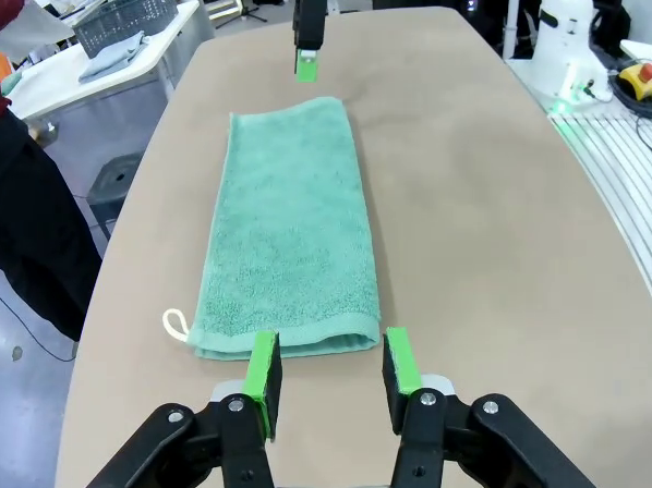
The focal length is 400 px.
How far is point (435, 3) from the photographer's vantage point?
1.584 m

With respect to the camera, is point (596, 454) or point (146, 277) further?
point (146, 277)

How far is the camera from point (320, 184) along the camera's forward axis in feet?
1.472

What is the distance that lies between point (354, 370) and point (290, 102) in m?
0.421

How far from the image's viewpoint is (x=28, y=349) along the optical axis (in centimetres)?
141.8

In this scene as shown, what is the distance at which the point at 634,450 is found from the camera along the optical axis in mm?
218

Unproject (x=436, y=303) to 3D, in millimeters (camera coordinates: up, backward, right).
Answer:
(-53, -338, 98)

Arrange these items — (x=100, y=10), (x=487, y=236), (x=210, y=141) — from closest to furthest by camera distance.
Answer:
(x=487, y=236) → (x=210, y=141) → (x=100, y=10)

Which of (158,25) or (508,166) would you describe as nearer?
(508,166)

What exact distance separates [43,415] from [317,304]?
1.572 meters

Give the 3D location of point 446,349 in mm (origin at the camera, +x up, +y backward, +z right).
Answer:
(-87, -310, 100)

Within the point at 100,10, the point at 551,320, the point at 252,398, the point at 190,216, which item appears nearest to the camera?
the point at 252,398

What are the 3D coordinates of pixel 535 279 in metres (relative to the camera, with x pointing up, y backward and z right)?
(-0.033, -0.335, 0.197)

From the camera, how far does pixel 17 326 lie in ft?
4.940

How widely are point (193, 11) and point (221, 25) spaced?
103.18 inches

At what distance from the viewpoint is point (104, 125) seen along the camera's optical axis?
2.515 metres

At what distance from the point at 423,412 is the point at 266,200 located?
37.1 cm

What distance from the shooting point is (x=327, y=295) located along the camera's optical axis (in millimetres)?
358

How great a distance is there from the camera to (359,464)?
26.4 cm

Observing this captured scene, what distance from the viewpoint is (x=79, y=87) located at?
0.847 m

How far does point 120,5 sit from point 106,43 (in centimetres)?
12.5

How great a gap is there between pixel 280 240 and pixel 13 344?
1.862 metres

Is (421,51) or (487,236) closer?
(487,236)
